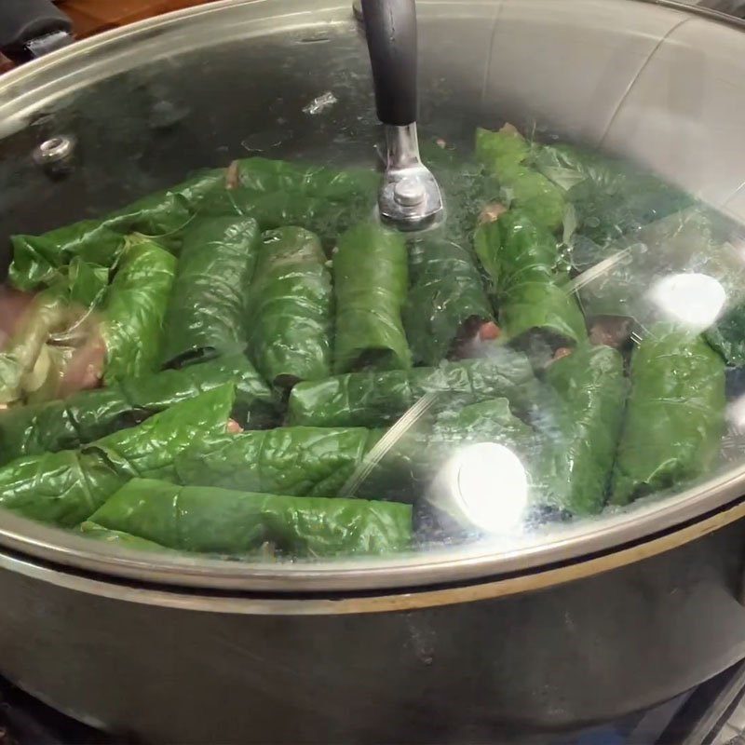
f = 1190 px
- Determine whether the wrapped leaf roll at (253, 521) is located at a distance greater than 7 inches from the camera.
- yes
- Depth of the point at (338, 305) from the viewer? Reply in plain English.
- The point at (338, 305) lies at roughly 21.3 inches from the camera.
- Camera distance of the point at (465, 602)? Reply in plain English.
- The point at (465, 602) sits 15.1 inches from the camera.
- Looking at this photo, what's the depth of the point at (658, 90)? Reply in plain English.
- In camera coordinates, the point at (658, 90) has a depth of 20.5 inches.
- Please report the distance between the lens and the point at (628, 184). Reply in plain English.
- Relative to the camera, the point at (628, 184) sits at a depth of 20.4 inches.
